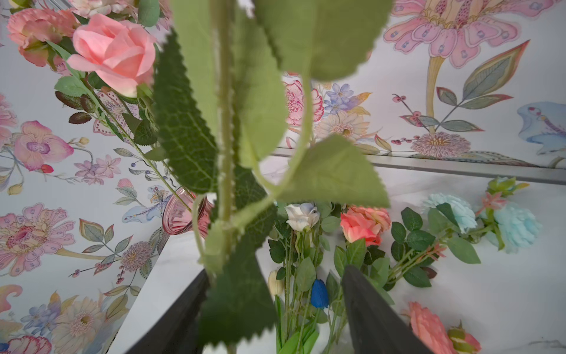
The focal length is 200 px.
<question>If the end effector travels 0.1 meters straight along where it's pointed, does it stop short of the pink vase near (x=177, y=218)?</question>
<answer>Yes.</answer>
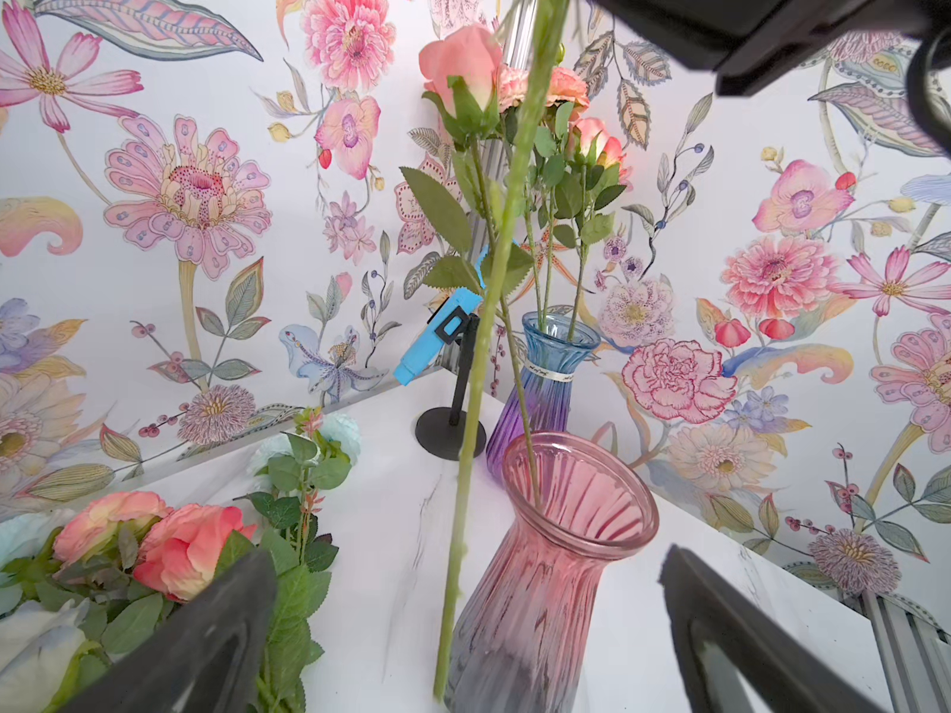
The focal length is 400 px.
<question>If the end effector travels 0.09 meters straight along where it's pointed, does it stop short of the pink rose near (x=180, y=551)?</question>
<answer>Yes.</answer>
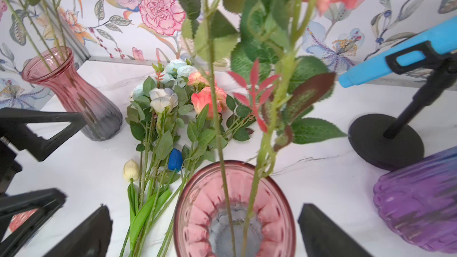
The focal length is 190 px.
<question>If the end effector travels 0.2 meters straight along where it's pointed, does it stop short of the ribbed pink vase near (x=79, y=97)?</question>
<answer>Yes.</answer>
